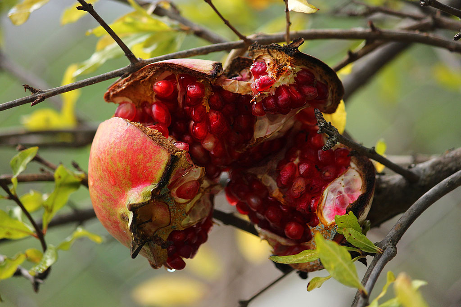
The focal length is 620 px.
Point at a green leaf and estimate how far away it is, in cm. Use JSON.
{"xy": [60, 192], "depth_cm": 27.0}
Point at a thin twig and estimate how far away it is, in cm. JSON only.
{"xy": [358, 147], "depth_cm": 22.0}
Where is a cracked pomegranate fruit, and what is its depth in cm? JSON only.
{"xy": [215, 140], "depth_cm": 23.7}
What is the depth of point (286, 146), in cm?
25.4
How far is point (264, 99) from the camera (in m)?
0.231
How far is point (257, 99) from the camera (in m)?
0.232
